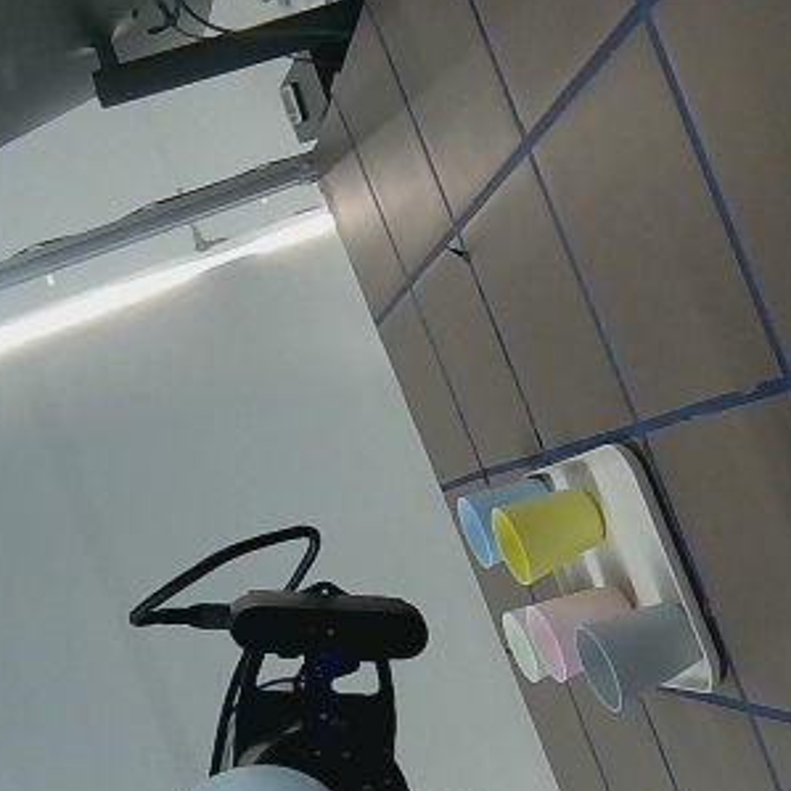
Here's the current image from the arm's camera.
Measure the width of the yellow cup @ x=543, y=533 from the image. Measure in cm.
About 6.5 cm
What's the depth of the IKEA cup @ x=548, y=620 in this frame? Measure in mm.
About 1126 mm
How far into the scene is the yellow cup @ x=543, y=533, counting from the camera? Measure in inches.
About 44.0 in
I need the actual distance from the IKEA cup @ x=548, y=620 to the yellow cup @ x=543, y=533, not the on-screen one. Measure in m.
About 0.081 m
